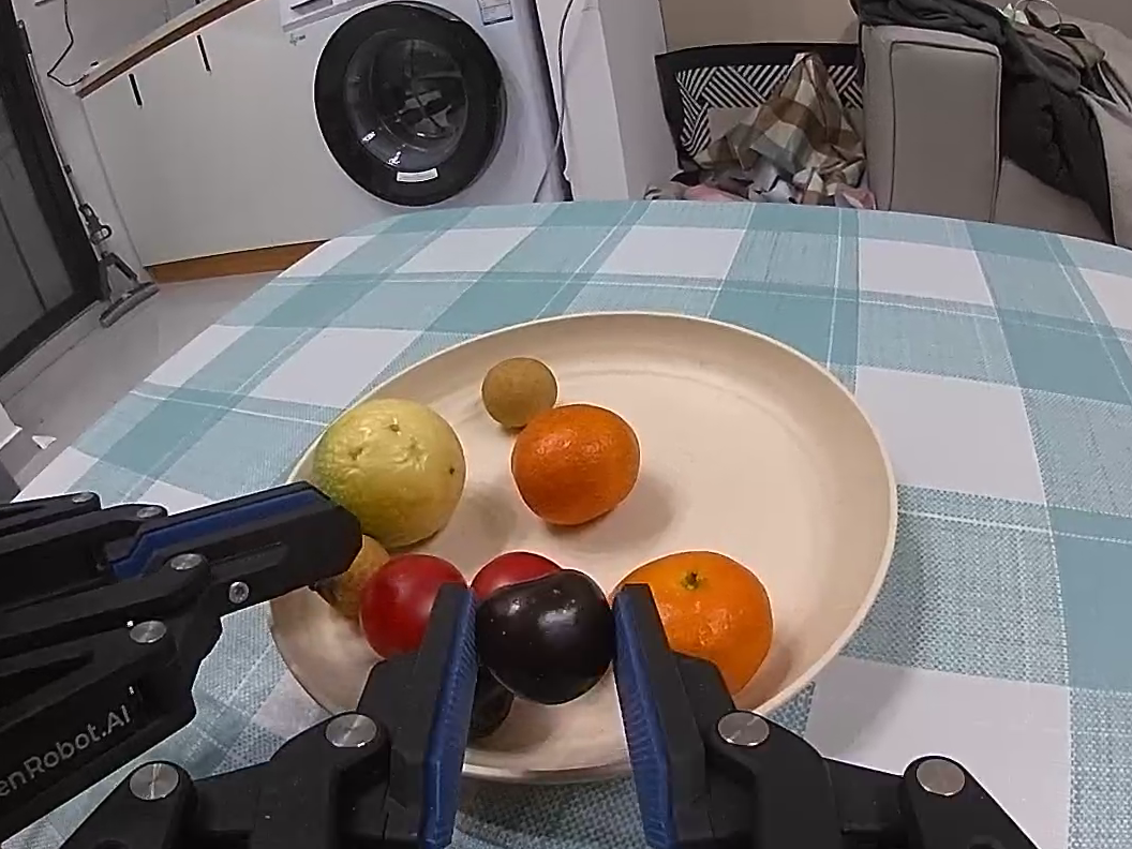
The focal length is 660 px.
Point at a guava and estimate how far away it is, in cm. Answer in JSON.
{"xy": [389, 470], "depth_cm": 18.9}
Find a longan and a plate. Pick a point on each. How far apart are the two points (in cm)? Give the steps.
Longan: at (517, 391), depth ≈ 24.1 cm
Plate: at (833, 444), depth ≈ 19.8 cm
Gap across the image ≈ 10.5 cm
Depth gap = 24.1 − 19.8 = 4.3 cm
Total distance = √(gap across the image² + depth gap²) = √(10.5² + 4.3²) = 11.3 cm
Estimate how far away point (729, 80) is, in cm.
140.9
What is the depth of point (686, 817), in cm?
6.7
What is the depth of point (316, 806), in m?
0.063
